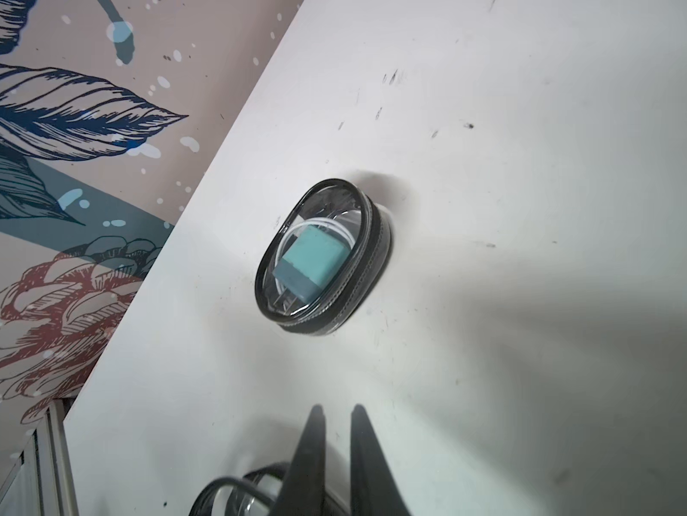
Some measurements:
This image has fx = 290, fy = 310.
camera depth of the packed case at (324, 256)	7 inches.
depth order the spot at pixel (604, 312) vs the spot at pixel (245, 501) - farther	The spot at pixel (245, 501).
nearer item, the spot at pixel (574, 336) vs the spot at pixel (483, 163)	The spot at pixel (574, 336).
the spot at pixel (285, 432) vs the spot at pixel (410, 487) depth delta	2 inches.
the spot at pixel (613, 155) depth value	6 inches.
